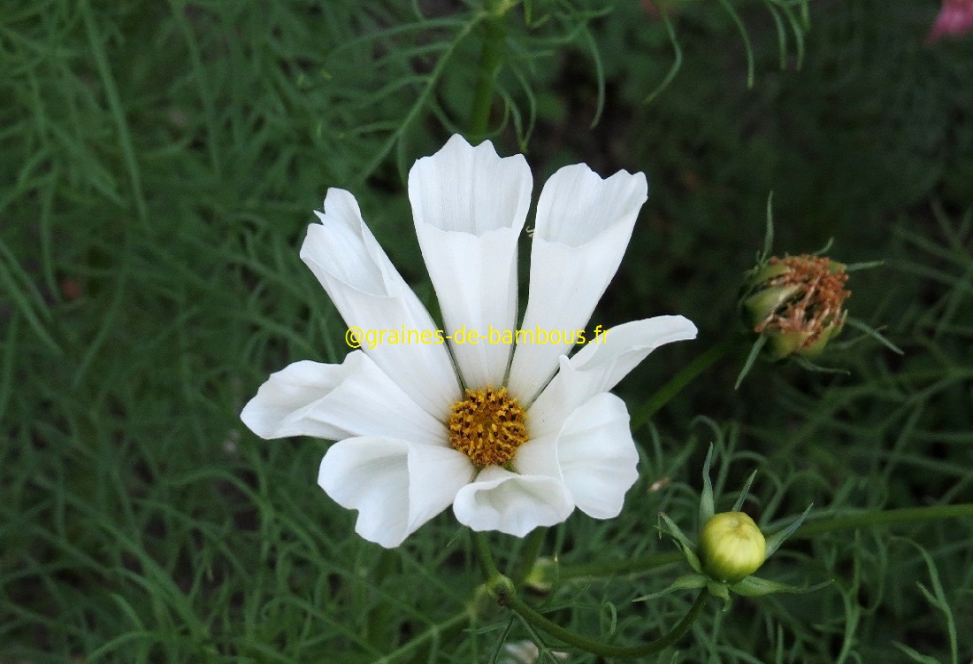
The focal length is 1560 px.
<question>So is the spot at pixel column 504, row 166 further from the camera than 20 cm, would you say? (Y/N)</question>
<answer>Y</answer>
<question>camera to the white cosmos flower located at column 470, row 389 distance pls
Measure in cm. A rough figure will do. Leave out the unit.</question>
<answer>26</answer>
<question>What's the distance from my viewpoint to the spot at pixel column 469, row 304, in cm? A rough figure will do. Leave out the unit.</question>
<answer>25</answer>
